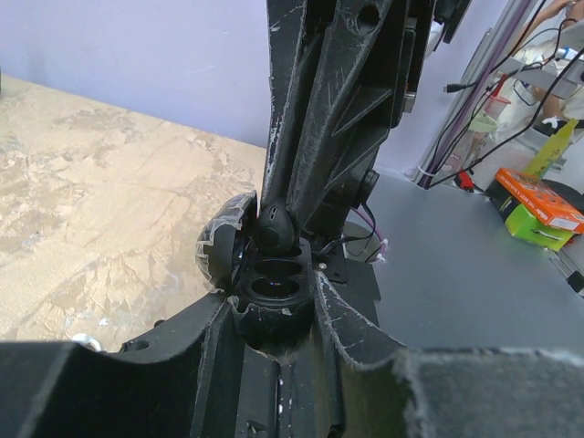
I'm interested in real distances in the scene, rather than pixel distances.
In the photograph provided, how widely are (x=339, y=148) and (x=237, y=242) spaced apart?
7.2cm

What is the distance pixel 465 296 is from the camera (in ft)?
1.621

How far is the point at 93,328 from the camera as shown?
30.5cm

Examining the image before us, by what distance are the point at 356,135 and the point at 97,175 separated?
1.382ft

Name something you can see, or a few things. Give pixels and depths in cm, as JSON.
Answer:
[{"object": "black earbud", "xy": [274, 228], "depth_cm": 13.4}, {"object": "black case", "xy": [272, 290], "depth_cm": 11.5}]

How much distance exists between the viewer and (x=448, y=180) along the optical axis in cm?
79.8

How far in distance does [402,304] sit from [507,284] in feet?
0.746

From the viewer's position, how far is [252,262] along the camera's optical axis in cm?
12.5

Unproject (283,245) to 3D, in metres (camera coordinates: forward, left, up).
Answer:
(0.135, 0.005, -0.009)

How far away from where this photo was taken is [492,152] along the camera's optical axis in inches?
30.94

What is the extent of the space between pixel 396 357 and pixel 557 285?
0.715 meters

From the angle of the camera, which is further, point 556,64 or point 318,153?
point 556,64

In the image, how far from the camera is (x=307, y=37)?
0.137 m

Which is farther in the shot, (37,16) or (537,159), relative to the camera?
(537,159)

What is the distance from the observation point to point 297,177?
0.440ft

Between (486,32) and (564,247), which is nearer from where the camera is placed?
(486,32)

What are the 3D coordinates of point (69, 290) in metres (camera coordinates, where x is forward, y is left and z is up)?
(0.326, 0.211, -0.064)

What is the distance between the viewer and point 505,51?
0.609m
